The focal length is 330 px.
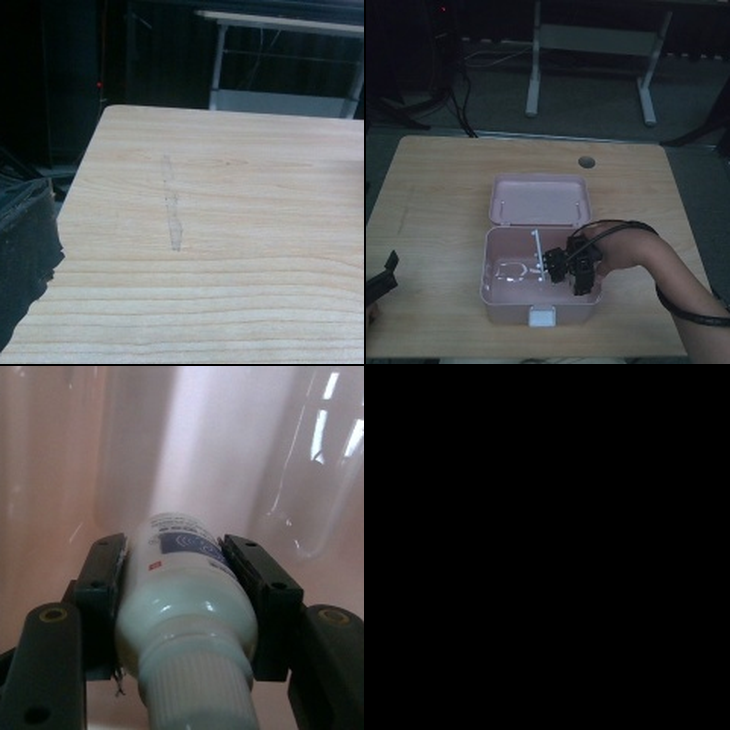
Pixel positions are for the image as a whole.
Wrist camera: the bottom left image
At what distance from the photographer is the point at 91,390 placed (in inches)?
6.51

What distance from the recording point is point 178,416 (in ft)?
0.57

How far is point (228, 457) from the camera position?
18.5 cm

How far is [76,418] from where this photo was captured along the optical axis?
166 mm

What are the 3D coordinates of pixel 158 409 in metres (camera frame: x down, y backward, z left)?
(-0.073, -0.173, 0.013)

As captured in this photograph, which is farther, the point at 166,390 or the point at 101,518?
the point at 101,518

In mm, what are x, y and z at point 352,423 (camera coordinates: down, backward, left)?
(-65, -182, -87)

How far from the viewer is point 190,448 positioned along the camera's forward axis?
18.2 cm

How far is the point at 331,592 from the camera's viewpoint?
0.21 meters

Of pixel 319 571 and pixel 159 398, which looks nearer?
pixel 159 398

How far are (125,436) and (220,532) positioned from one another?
0.08 m

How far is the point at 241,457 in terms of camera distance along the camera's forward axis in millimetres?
186

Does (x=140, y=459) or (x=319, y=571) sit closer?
(x=140, y=459)

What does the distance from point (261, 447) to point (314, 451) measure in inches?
1.12

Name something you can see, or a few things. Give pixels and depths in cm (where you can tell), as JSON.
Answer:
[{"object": "white bottle", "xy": [184, 594]}, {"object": "pink wall", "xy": [350, 518], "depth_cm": 19.9}]

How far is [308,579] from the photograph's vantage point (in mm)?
218

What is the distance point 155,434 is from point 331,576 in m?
0.13

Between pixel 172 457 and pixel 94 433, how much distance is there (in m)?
0.04
